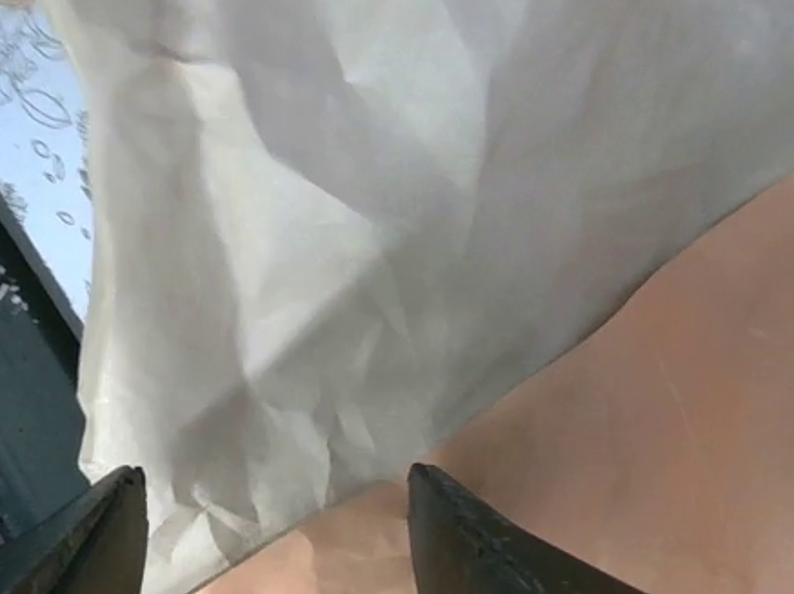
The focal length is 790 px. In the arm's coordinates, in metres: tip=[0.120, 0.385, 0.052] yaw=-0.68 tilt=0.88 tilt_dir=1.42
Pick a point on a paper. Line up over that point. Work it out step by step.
Paper: pixel (773, 449)
Where the gripper would land: (304, 470)
Offset right in the image ≈ 0.080 m
Offset up in the image ≈ 0.008 m
Image right, in the arm's axes = (cos(yaw), sin(yaw)) = (cos(-0.68), sin(-0.68)) = (0.778, -0.629)
Image up, in the arm's axes = (-sin(yaw), cos(yaw)) = (0.629, 0.778)
Move = offset right * image right + offset up * image up = 0.080 * (0.778, -0.629) + 0.008 * (0.629, 0.778) = (0.067, -0.044) m
Target = tip + move = (0.120, 0.385) + (0.067, -0.044) = (0.187, 0.341) m
Length of the move = sqrt(0.067^2 + (-0.044)^2) = 0.080 m
Lined up before the move (within 0.02 m)? 0.080 >= 0.02, so no
